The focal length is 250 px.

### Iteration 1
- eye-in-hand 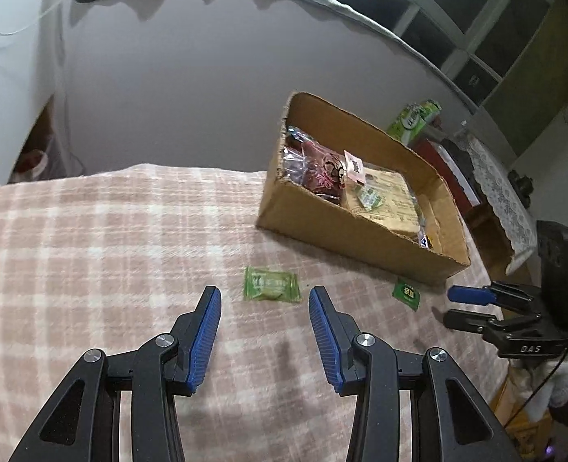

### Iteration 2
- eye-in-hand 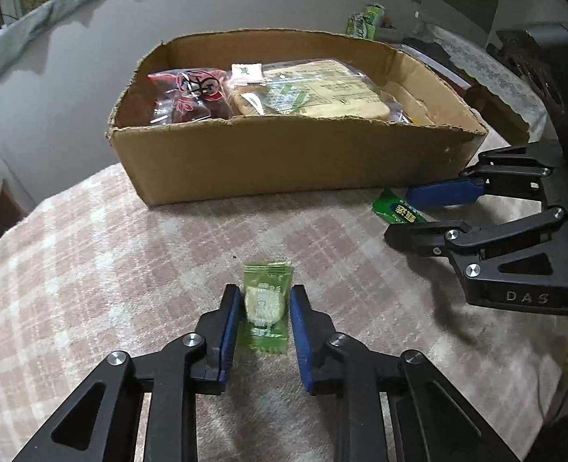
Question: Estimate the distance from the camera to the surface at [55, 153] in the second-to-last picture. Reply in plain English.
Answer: The photo places the surface at [55, 153] in the second-to-last picture at a depth of 44.8 centimeters.

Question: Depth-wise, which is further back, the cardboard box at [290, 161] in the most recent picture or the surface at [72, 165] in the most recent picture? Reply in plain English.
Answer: Of the cardboard box at [290, 161] in the most recent picture and the surface at [72, 165] in the most recent picture, the more remote from the camera is the surface at [72, 165] in the most recent picture.

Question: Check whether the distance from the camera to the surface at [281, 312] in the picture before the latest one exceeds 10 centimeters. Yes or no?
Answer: Yes.

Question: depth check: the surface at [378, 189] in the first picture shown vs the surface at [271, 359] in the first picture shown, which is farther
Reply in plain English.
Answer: Ranking the surface at [378, 189] in the first picture shown and the surface at [271, 359] in the first picture shown by depth, the farther comes out as the surface at [378, 189] in the first picture shown.

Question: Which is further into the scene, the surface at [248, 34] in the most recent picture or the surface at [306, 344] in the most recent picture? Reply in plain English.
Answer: Depth comparison of the surface at [248, 34] in the most recent picture and the surface at [306, 344] in the most recent picture: the farther is the surface at [248, 34] in the most recent picture.

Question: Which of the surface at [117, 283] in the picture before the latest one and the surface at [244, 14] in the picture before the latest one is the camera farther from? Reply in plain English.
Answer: Of the surface at [117, 283] in the picture before the latest one and the surface at [244, 14] in the picture before the latest one, the camera is farther from the surface at [244, 14] in the picture before the latest one.

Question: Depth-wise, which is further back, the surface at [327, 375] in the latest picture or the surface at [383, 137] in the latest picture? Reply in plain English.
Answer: For the surface at [327, 375] in the latest picture versus the surface at [383, 137] in the latest picture, the deeper object is the surface at [383, 137] in the latest picture.

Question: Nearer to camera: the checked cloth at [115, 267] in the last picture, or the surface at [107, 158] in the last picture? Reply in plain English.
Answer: Looking at the checked cloth at [115, 267] in the last picture and the surface at [107, 158] in the last picture, what sits nearer the lens is the checked cloth at [115, 267] in the last picture.

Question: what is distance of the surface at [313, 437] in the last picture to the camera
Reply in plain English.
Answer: The distance from the camera to the surface at [313, 437] in the last picture is 9.9 centimeters.

